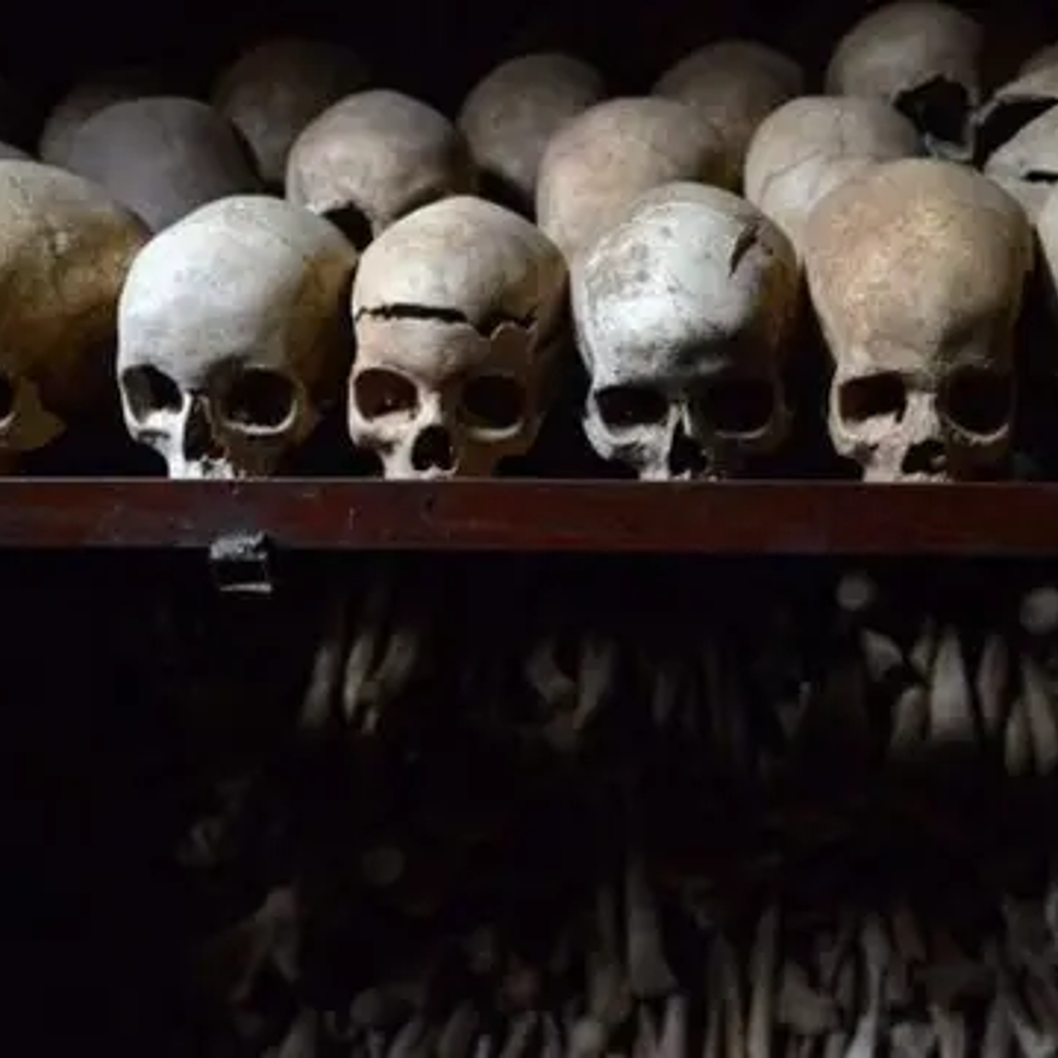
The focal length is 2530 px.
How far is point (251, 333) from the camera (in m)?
1.365
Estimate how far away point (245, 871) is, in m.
1.628
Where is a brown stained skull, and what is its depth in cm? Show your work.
Position in the image: (921, 318)
Endpoints: (912, 160), (927, 480)
Apparent size = sqrt((927 - 912)^2 + (480 - 160)^2) = 320 px
Physical size ≈ 17.0 cm
Depth = focal length * physical size / apparent size = 2530 * 17.0 / 320 = 134.4 cm
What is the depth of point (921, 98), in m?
1.624
